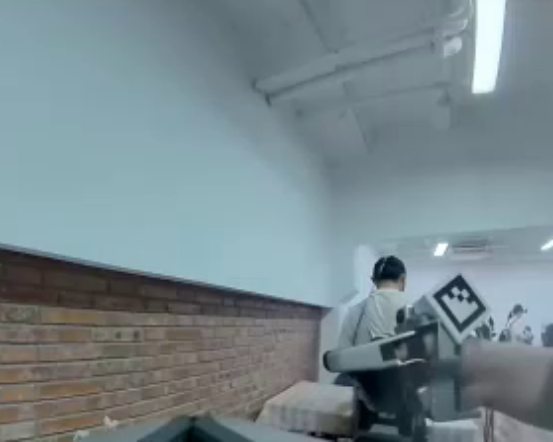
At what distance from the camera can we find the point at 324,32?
2.229 metres

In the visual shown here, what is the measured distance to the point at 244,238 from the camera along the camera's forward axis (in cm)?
158.8

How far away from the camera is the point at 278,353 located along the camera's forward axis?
210.4cm

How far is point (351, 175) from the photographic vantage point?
369.5 cm

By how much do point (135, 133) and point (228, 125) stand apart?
0.732m

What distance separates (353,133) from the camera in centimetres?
335.6

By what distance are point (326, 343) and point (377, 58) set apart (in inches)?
101.28

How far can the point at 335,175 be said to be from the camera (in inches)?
146.91

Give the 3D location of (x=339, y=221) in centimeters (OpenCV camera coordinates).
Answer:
(71.6, -0.6, 352.4)

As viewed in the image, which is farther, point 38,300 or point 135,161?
point 135,161

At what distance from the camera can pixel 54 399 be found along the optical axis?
61.7 cm

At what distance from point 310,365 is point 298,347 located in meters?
0.416

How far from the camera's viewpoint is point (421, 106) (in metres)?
3.157

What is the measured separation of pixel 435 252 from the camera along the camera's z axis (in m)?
3.738

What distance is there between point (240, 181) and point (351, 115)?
1.868m

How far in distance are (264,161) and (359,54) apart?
91.4cm

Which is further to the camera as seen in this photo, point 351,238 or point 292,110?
point 351,238

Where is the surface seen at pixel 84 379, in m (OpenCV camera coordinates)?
(-0.595, 0.507, 0.729)

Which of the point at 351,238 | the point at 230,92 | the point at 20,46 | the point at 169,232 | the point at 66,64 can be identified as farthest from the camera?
the point at 351,238

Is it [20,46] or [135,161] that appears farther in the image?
[135,161]

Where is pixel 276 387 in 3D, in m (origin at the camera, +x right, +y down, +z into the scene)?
(0.054, 1.204, 2.017)

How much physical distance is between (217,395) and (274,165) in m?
1.542

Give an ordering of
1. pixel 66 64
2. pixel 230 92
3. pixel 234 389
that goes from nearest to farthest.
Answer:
pixel 66 64, pixel 234 389, pixel 230 92
